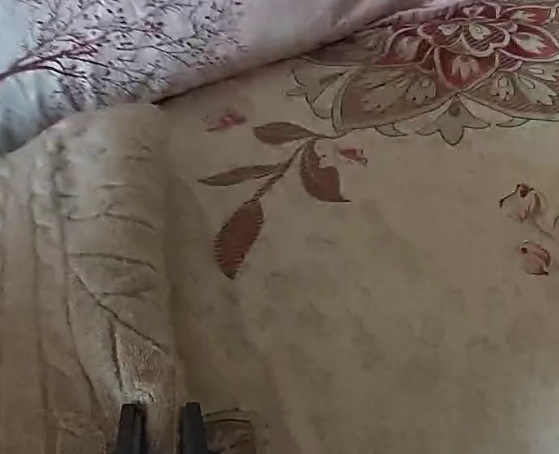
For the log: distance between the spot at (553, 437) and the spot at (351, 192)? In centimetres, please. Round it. Estimated: 12 cm.
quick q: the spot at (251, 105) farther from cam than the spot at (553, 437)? yes
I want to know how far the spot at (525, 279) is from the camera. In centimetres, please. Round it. 15 cm, roughly.
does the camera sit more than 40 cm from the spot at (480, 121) no
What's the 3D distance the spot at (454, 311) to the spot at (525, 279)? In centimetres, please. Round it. It comes to 3 cm.
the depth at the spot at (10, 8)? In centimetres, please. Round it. Looks like 22 cm.
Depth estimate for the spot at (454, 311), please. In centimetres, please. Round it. It's 15 cm away.
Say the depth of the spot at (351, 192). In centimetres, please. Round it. It's 20 cm away.
